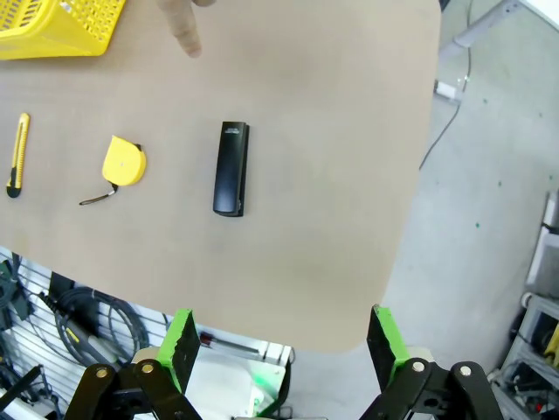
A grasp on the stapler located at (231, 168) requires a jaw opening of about 3.4 centimetres.
